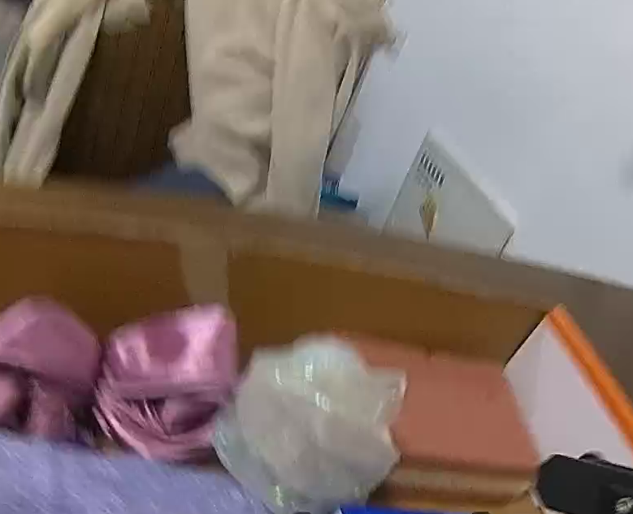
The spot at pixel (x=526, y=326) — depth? 12.0 inches
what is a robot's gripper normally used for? grabbing and holding things
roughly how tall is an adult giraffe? an adult giraffe is usually about 4.5 to 5.5 metres tall.
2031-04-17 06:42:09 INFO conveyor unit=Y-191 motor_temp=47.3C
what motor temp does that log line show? 47.3 c
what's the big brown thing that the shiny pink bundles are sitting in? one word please box
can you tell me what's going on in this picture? it's a blurry view of an open cardboard box holding shiny pink bundles, a crinkly whitish ball, a pinkish-orange block and some bluish fabric, with cream cloth and a pale wall behind it.
